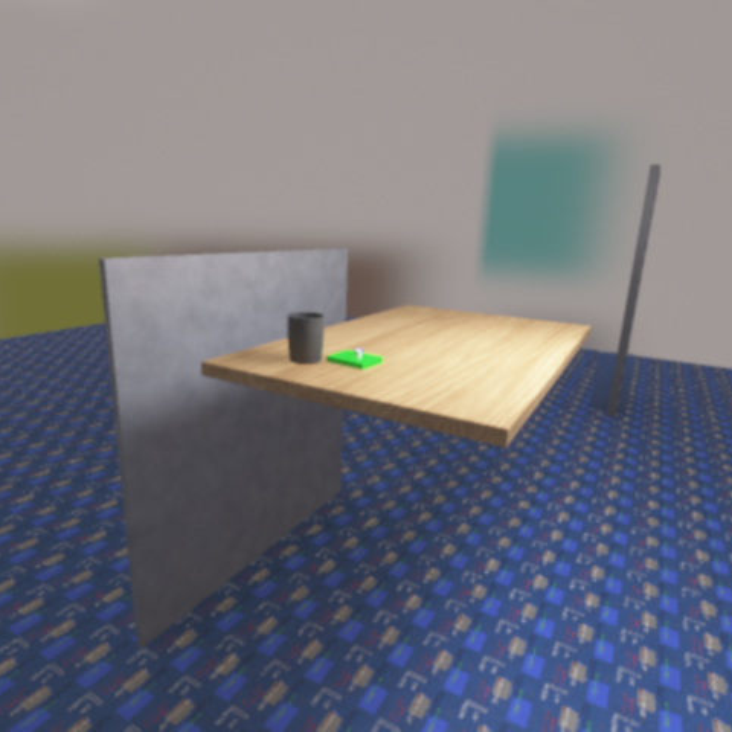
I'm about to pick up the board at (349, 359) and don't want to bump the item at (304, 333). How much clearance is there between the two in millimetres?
9
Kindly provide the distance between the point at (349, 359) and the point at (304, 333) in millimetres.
104
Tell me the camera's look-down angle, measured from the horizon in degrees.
15
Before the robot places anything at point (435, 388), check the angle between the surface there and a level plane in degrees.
0
